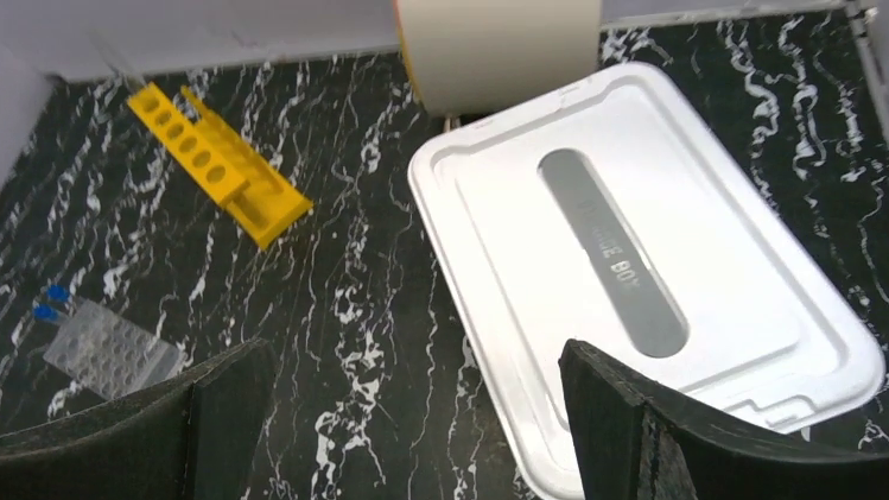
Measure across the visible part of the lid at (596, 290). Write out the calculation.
Real size ≈ 20.8 cm
Edge pixels: (470, 340), (777, 220)
Size in the image = √((777 - 470)² + (340 - 220)²) = 330 px
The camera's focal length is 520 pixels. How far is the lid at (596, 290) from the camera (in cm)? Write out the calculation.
Distance = focal length · real size / size in the image = 520 · 20.8 / 330 = 32.8 cm
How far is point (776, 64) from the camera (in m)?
0.56
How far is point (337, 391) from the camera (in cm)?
50.3
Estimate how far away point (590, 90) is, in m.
0.40
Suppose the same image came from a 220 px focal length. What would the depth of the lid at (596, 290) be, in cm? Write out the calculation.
Distance = focal length · real size / size in the image = 220 · 20.8 / 330 = 13.9 cm
